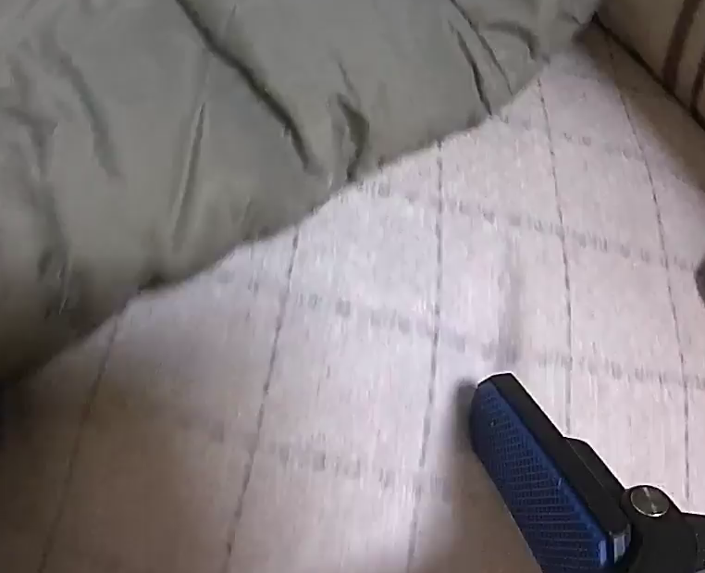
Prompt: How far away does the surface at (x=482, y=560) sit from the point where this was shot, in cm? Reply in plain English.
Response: The estimated depth of the surface at (x=482, y=560) from the camera is 10cm.

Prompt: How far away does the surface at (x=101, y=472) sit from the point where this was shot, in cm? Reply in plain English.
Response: The estimated depth of the surface at (x=101, y=472) from the camera is 10cm.

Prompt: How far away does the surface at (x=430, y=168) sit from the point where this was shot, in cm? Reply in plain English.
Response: The estimated depth of the surface at (x=430, y=168) from the camera is 14cm.

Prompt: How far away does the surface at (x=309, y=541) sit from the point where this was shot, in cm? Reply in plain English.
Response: The estimated depth of the surface at (x=309, y=541) from the camera is 10cm.

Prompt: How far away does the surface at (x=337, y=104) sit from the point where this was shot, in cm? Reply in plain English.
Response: The estimated depth of the surface at (x=337, y=104) from the camera is 13cm.

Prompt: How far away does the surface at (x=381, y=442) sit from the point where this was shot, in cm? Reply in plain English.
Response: The estimated depth of the surface at (x=381, y=442) from the camera is 11cm.

